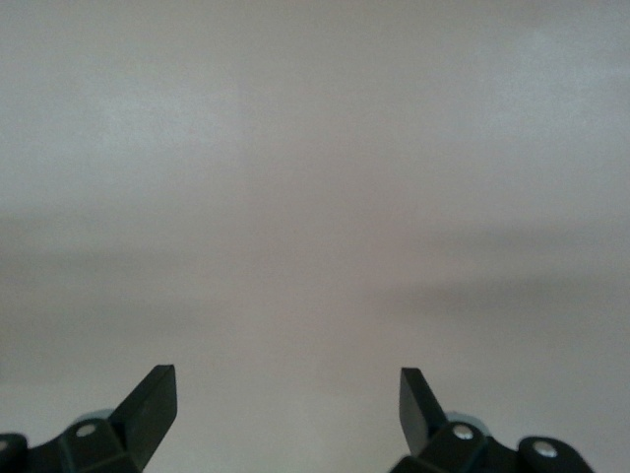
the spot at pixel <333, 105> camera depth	48 cm
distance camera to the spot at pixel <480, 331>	52 cm
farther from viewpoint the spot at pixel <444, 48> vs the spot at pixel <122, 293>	The spot at pixel <122, 293>
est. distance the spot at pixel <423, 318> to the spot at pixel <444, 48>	35 cm
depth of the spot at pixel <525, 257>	50 cm
